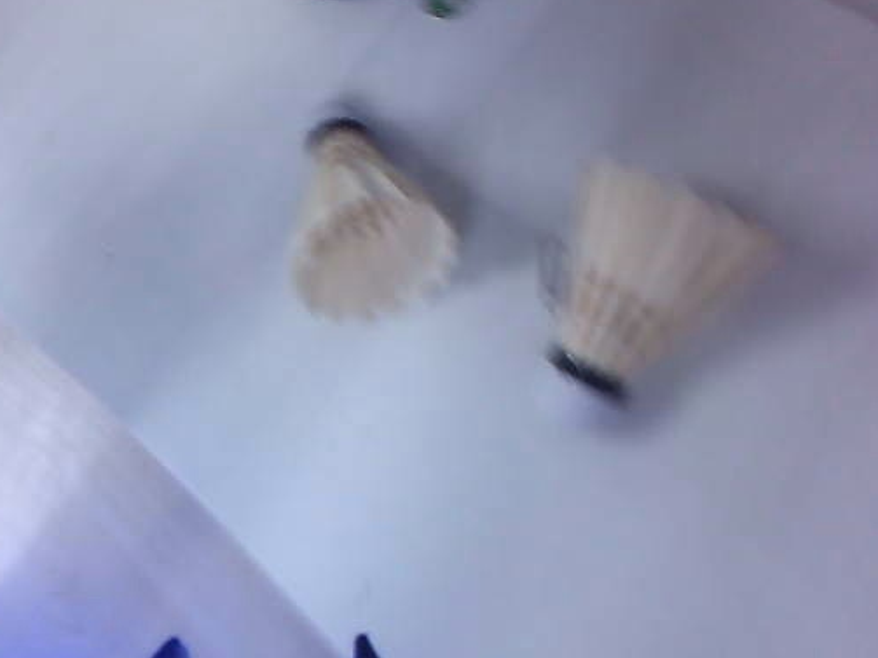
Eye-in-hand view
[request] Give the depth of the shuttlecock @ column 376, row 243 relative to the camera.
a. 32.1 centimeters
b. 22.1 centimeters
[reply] a
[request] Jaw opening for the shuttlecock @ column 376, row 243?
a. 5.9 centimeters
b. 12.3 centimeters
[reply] a
